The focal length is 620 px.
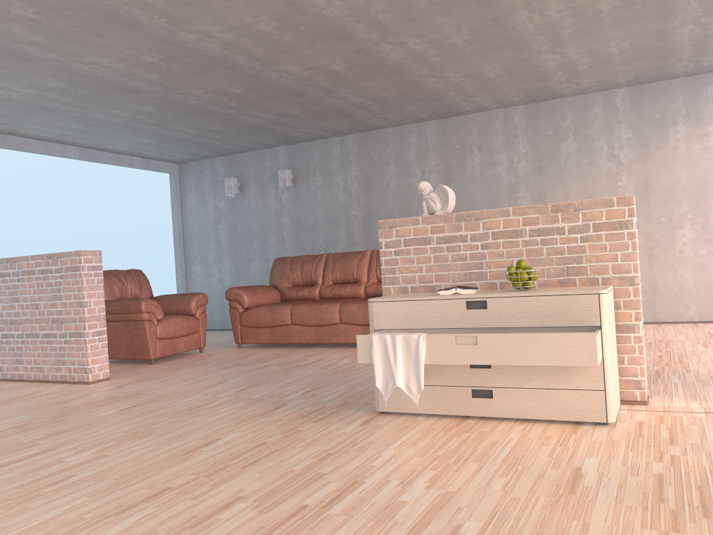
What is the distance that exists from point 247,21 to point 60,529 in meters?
3.28

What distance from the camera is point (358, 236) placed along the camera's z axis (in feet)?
25.7

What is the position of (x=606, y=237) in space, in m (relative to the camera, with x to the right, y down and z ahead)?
(1.28, -0.15, 3.16)

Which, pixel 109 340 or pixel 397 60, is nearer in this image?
pixel 397 60

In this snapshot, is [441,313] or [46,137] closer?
[441,313]

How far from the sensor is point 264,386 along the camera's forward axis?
4289 millimetres

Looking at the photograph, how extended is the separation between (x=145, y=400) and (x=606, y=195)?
16.4 feet

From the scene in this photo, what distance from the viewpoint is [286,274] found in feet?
23.3

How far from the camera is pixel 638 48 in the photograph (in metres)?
5.21

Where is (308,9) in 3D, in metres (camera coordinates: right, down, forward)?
(-0.31, -1.67, 4.00)

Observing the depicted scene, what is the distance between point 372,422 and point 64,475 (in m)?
1.41

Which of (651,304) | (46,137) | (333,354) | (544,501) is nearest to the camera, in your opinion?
(544,501)

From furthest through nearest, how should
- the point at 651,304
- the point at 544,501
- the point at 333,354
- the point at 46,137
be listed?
the point at 46,137
the point at 651,304
the point at 333,354
the point at 544,501

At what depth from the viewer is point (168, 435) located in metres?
3.12

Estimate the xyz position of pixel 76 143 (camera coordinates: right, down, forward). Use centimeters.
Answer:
(-333, -148, 734)

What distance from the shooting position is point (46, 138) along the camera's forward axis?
704 centimetres

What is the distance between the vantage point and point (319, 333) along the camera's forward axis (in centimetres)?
613

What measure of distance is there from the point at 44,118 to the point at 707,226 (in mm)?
6682

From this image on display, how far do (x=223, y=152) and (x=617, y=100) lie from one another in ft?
16.3

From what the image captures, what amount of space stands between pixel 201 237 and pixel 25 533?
7.19m

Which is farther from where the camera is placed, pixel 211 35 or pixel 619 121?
pixel 619 121

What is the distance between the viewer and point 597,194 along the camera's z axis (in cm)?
658

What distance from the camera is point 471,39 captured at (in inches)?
186
